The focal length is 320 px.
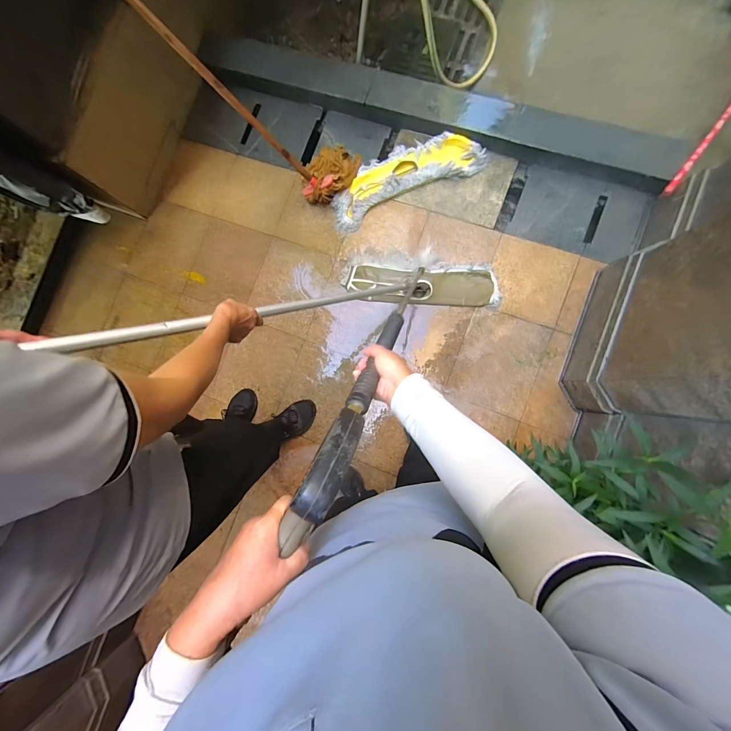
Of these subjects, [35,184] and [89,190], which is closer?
[35,184]

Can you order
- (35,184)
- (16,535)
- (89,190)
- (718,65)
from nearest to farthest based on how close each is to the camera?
1. (16,535)
2. (35,184)
3. (89,190)
4. (718,65)

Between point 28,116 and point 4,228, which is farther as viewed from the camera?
point 4,228

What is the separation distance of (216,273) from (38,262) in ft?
2.774

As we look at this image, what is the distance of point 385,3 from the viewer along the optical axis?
63.74 inches

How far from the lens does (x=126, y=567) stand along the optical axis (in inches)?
15.47

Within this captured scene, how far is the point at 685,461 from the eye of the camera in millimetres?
733

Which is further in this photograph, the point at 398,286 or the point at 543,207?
the point at 543,207

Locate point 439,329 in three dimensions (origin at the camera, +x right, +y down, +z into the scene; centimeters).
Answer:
(29.1, -14.3, 126.6)

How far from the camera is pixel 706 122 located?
139.9 centimetres

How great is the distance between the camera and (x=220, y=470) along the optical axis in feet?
2.281

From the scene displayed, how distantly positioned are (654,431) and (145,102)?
213.4cm

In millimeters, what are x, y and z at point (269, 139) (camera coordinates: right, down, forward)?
(-354, -832, 1183)

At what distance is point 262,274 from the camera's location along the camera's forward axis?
1.382 meters

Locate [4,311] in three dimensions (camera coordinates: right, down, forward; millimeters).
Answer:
(-1607, -240, 1433)

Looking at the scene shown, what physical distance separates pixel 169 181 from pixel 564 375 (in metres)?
1.872

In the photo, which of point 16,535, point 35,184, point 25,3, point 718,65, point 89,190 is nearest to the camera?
point 16,535

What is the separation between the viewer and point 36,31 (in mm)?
963

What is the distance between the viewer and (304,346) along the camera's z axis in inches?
52.42

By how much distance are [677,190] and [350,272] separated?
1144 millimetres

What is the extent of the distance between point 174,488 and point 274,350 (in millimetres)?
907

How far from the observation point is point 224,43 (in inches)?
59.40

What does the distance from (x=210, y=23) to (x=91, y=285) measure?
1.276 metres
